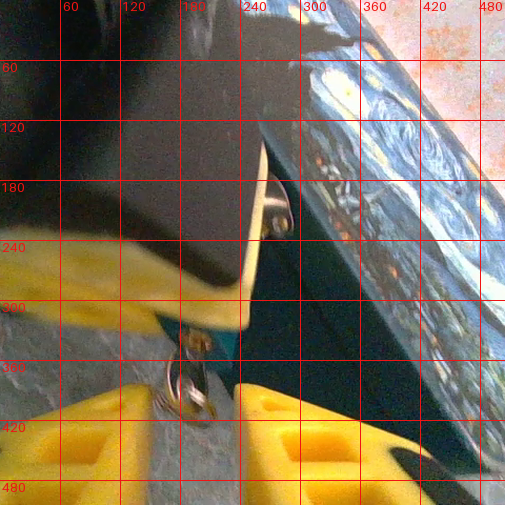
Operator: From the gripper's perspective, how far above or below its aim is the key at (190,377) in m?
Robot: up: 0.007 m
